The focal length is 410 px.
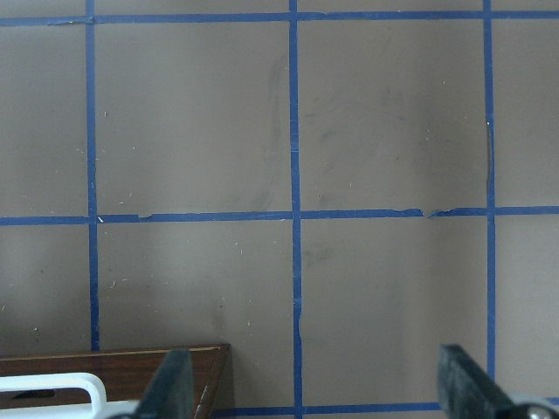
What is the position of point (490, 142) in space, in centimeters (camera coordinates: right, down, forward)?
(25.6, -8.3, 49.3)

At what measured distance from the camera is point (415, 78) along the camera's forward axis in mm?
490

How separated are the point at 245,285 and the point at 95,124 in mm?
264

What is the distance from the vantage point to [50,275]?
0.49 meters

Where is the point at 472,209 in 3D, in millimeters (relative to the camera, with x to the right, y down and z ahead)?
(234, -2, 495)

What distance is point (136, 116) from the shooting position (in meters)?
0.48

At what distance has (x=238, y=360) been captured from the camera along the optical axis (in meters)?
0.49

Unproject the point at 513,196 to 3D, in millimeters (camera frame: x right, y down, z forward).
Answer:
(285, -17, 495)

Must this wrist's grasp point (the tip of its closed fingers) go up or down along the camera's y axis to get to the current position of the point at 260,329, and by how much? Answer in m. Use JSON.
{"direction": "down", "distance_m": 0.086}

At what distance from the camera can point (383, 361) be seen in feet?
1.63

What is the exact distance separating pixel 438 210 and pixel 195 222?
0.29 meters

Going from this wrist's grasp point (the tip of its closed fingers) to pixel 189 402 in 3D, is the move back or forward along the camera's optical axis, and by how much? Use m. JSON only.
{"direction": "back", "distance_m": 0.020}

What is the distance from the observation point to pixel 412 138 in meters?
0.49

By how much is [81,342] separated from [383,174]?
41.7cm

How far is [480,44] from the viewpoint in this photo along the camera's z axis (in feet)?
1.61

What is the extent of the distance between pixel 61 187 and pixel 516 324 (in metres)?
0.58

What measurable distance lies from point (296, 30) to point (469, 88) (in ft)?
0.72

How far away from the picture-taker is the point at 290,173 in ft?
1.61

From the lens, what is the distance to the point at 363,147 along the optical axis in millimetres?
490

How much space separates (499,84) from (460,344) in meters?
0.32

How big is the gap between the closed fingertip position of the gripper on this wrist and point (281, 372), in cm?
36.1

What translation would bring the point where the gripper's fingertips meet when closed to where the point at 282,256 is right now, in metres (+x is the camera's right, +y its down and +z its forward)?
(-0.010, -0.003, 0.331)
